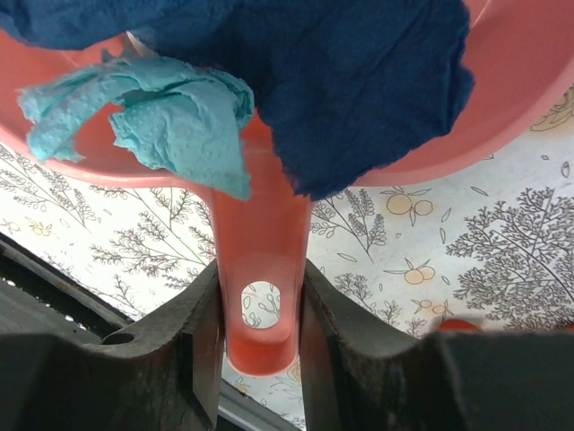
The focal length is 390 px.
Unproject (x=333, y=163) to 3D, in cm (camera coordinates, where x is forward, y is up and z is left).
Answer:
(8.8, 1.2, -1.0)

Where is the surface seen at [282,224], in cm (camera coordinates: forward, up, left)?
(10.2, -0.2, 0.1)

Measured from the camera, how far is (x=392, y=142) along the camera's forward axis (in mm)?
84

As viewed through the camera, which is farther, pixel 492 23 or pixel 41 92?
pixel 492 23

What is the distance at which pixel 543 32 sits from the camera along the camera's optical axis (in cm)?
8.7

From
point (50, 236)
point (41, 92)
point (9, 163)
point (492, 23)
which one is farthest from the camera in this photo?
point (50, 236)

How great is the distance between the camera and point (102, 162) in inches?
3.61

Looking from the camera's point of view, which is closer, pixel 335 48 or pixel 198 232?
pixel 335 48

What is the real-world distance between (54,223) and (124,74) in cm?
15.3

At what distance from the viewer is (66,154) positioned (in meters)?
0.082

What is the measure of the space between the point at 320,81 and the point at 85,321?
0.776 ft

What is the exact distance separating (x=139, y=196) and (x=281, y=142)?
0.116 meters

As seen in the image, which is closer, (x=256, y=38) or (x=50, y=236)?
(x=256, y=38)

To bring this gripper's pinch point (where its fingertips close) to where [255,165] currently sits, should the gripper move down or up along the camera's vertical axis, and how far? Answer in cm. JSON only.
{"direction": "up", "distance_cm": 3.2}

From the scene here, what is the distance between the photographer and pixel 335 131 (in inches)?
3.36

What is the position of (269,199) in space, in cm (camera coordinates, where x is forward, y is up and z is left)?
(9.7, 0.4, 0.5)

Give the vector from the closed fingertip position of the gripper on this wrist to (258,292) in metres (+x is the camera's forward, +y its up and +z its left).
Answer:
(0.068, -0.023, 0.006)

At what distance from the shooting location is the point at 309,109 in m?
0.084

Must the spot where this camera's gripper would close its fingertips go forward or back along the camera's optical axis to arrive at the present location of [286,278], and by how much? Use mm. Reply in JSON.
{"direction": "back", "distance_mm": 37}

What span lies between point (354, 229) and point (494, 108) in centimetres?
10.0

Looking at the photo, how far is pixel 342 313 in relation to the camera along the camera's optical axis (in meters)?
0.091

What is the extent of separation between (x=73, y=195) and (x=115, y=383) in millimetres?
168

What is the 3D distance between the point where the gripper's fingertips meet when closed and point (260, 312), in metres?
0.086

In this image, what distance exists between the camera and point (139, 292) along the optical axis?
224 mm

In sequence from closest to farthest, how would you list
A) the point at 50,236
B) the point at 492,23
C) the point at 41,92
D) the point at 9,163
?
the point at 41,92 → the point at 492,23 → the point at 9,163 → the point at 50,236

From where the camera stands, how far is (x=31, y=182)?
0.588 feet

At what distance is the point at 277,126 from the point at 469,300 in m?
0.173
